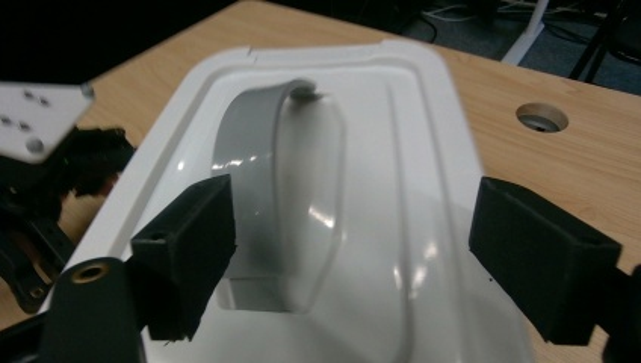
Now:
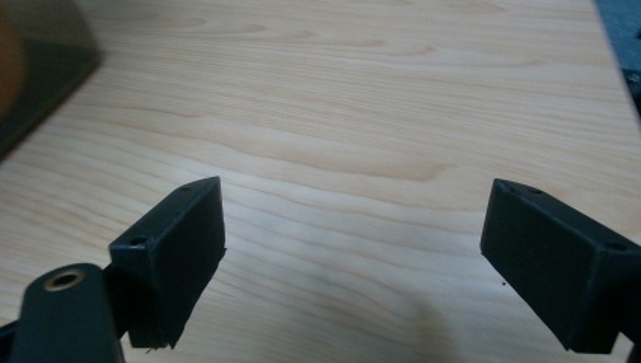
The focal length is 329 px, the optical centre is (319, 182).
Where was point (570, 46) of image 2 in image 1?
out of view
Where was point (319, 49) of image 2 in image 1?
hidden
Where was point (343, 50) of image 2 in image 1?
hidden
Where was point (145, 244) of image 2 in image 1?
on the gripper
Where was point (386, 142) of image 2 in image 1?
out of view
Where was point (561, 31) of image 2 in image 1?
out of view
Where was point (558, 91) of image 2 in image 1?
out of view
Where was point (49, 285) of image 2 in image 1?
on the gripper
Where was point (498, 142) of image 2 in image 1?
out of view
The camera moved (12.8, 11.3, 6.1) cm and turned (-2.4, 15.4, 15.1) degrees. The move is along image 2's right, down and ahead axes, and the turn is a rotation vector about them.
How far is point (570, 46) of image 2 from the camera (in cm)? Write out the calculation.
In image 1: out of view, so can't triangulate
Depth by eye: about 20.9 cm
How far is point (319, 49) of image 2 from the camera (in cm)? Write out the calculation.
In image 1: hidden, so can't triangulate
Depth by eye: about 21.7 cm
